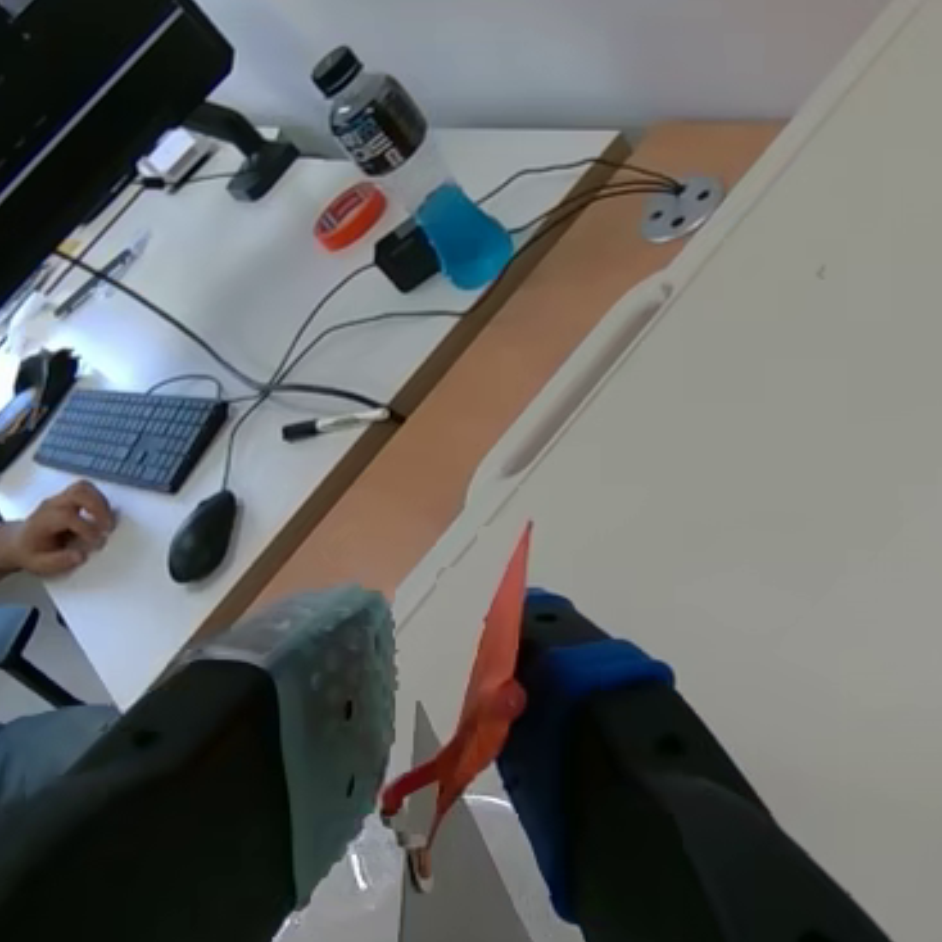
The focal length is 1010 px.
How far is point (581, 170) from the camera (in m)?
0.92
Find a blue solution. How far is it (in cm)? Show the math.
Pixel: (471, 242)
Edges: (424, 201), (497, 274)
Size in the image = √((497 - 424)² + (274 - 201)²) = 103 px
Real size ≈ 8.8 cm
Distance = focal length · real size / size in the image = 1010 · 8.8 / 103 = 86.3 cm
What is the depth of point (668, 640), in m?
0.31
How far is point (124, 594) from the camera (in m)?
0.97
